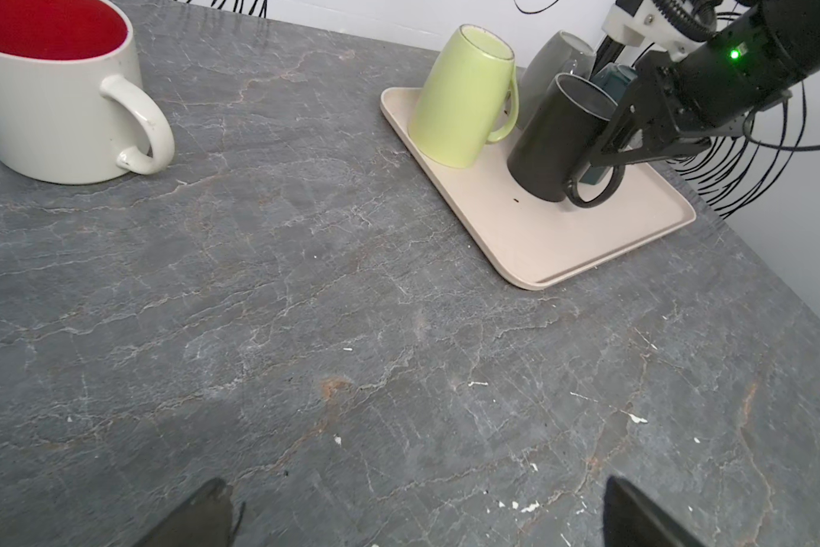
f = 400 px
**Question:** Work out how the tool tip must move in its own frame to touch the light green mug. Use meters.
**Answer:** right: 0.048, up: 0.067, forward: 0.328

**Question:** How far in the gripper's pointing direction does the tray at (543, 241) lie beyond the fingertips? Use meters. Digits only.
**Answer:** 0.300

**Question:** What lateral offset do the fingertips have to make up to be aligned with the tray? Use meters.
**Answer:** right: 0.123

